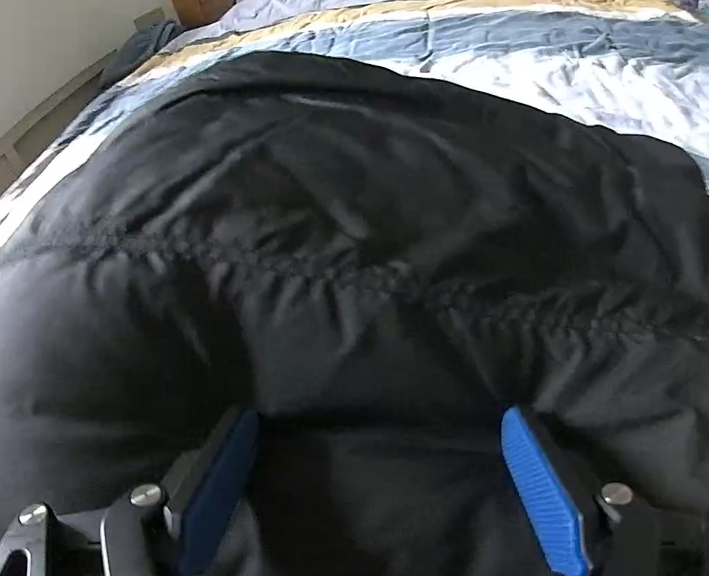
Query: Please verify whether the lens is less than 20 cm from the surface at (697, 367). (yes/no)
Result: yes
